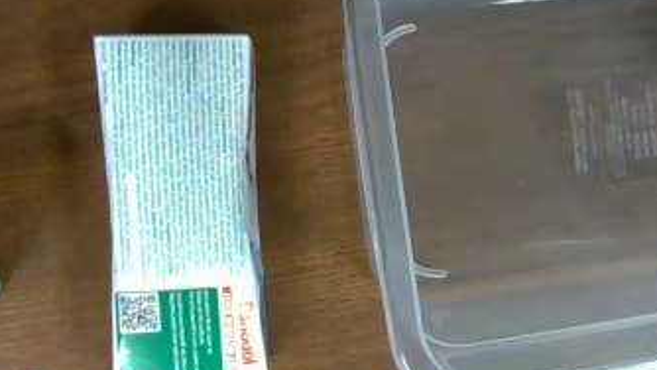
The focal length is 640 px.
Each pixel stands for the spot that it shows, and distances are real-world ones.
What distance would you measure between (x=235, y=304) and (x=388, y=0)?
130 mm

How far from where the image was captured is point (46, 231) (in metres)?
0.240

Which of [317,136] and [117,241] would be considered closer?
[117,241]

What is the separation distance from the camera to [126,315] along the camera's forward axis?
0.213 metres

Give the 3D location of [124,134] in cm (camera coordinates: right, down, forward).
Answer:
(-6.5, -1.6, 21.2)

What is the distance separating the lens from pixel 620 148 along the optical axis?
0.260 meters

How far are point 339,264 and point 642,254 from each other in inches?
5.08

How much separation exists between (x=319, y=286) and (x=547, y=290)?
94 mm

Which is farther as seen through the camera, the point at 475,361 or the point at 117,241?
the point at 475,361

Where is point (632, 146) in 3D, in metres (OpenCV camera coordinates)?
(0.128, -0.016, 0.261)

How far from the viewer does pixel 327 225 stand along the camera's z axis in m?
0.249

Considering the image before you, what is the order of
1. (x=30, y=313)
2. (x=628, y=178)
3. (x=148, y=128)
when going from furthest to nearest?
(x=628, y=178), (x=30, y=313), (x=148, y=128)

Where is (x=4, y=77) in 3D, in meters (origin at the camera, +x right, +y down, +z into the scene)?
(-0.117, -0.039, 0.239)

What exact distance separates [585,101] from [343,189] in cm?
10.8

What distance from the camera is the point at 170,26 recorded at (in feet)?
0.803

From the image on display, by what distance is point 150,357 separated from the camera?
21.4 centimetres

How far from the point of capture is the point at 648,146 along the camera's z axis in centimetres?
26.1

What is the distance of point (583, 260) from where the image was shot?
10.19 inches

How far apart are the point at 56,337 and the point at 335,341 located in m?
0.103

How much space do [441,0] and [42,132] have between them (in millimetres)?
160

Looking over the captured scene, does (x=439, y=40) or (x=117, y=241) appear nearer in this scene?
(x=117, y=241)

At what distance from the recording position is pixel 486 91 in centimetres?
25.5

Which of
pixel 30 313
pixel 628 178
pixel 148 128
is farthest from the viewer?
pixel 628 178
